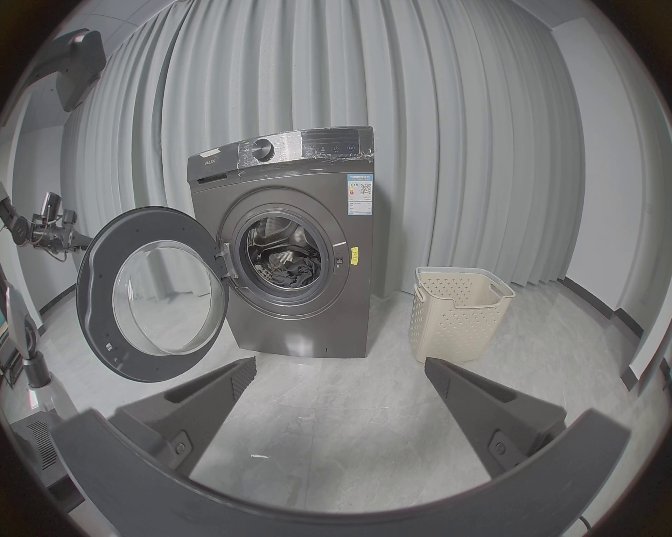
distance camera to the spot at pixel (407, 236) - 106.0cm
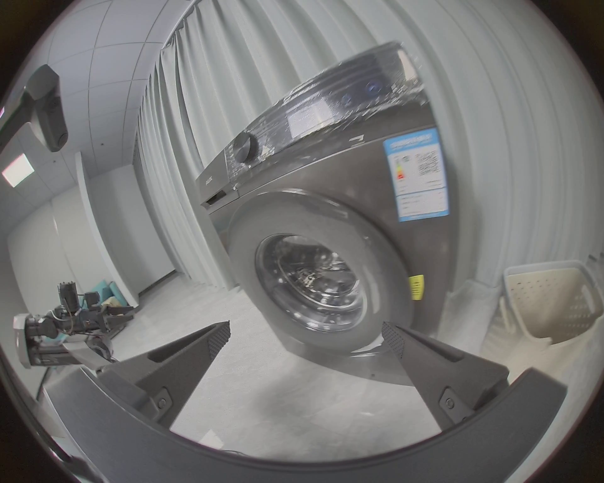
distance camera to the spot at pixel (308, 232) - 30.7cm
